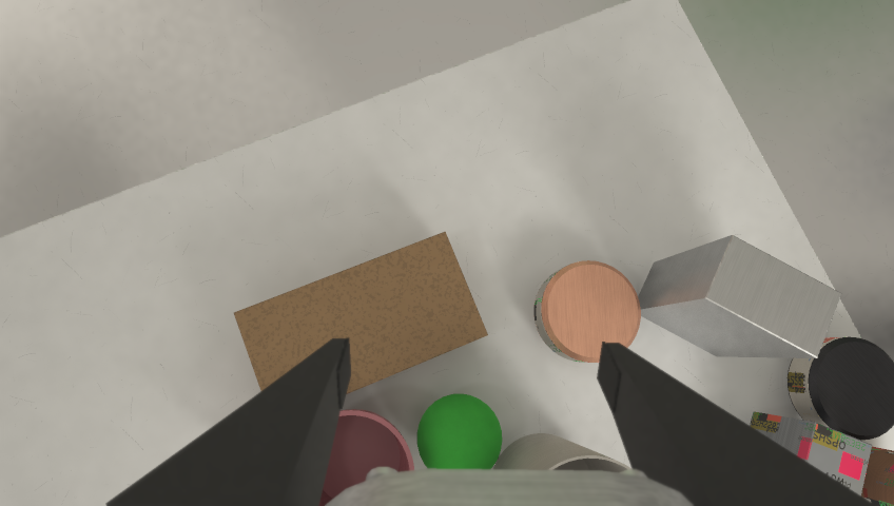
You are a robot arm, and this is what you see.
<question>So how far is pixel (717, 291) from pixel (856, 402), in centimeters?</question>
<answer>~21 cm</answer>
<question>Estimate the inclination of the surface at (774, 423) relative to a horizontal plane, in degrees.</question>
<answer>~90°</answer>
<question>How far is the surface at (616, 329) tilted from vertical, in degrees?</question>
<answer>~90°</answer>
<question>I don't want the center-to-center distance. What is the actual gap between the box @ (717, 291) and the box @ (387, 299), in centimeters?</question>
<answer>~14 cm</answer>
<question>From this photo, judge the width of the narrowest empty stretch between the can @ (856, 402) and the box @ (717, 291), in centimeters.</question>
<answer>~6 cm</answer>
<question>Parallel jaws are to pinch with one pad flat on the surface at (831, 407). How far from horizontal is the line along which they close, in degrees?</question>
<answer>~89°</answer>
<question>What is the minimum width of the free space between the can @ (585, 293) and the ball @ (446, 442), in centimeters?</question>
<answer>~7 cm</answer>
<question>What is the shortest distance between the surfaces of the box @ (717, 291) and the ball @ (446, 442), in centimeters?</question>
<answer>~16 cm</answer>
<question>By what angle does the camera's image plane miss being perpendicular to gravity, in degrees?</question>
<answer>~11°</answer>
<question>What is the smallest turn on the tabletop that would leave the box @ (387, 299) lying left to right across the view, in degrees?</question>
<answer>~22°</answer>
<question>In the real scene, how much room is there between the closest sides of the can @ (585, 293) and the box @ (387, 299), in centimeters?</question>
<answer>~5 cm</answer>
